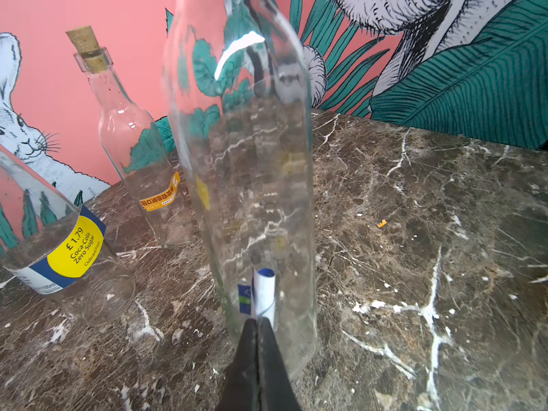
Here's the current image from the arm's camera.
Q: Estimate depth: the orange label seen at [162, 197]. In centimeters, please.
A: 29.4 cm.
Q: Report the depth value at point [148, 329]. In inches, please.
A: 10.9 in.
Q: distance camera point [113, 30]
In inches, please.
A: 17.2 in.
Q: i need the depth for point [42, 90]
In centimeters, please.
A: 37.9 cm.
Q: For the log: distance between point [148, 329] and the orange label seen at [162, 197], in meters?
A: 0.155 m.
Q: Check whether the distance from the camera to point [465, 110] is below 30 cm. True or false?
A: False.
